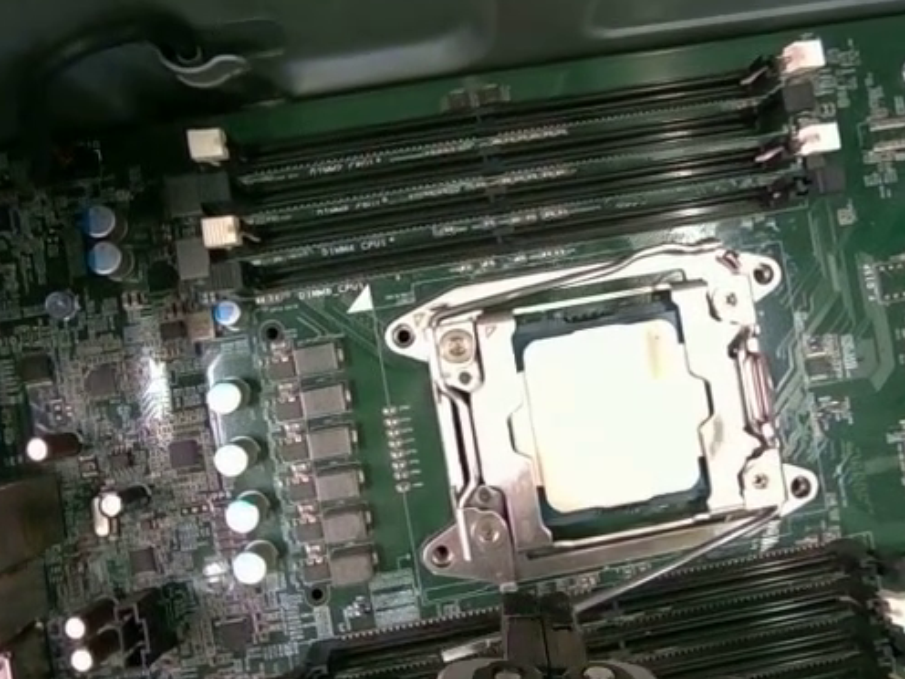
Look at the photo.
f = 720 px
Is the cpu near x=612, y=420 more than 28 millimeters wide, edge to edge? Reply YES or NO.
YES.
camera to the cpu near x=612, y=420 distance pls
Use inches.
Approx. 6.9 inches.
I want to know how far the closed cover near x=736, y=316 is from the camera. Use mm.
Approx. 181 millimeters.
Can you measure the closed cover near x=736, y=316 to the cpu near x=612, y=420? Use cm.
Approx. 4.1 centimeters.
